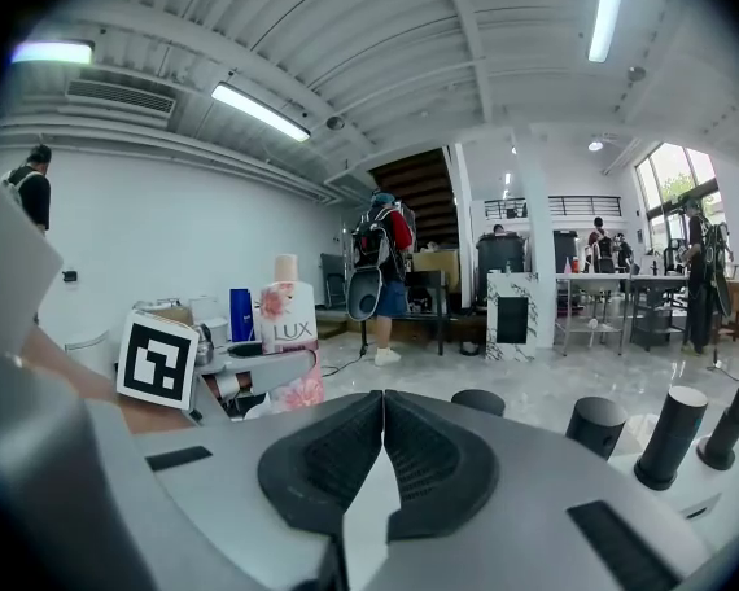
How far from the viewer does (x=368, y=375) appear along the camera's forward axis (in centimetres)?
162.2

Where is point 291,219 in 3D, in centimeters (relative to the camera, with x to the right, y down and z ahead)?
(-145.2, -138.6, 336.3)

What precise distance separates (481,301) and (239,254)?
348.1 centimetres

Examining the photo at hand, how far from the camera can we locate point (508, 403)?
0.967 meters

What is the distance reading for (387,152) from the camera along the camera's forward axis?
2480 millimetres

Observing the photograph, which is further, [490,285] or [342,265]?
[342,265]

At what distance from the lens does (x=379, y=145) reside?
8.339 ft

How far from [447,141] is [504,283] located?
6.954 feet

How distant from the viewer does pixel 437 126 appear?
201.4 centimetres

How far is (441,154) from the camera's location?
2597 mm

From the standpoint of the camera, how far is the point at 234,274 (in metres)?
2.562

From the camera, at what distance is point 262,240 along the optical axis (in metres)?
2.923

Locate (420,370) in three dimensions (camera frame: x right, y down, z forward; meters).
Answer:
(0.445, 0.659, 1.626)

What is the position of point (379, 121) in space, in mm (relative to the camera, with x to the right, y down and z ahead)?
(95, -2337, 2105)

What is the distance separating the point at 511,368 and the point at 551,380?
0.356 m

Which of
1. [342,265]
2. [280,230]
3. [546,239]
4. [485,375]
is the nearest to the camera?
[485,375]

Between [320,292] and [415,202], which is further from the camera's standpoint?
[320,292]

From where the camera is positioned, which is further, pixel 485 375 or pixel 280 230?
pixel 280 230

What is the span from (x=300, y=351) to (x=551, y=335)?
96.46 inches

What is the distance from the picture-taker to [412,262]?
2480 millimetres

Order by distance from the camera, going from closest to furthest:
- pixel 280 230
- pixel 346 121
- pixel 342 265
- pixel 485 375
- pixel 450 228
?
pixel 485 375 → pixel 346 121 → pixel 280 230 → pixel 450 228 → pixel 342 265

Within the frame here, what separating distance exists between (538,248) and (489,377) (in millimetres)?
1448

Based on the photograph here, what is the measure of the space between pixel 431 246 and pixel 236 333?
2.549 m
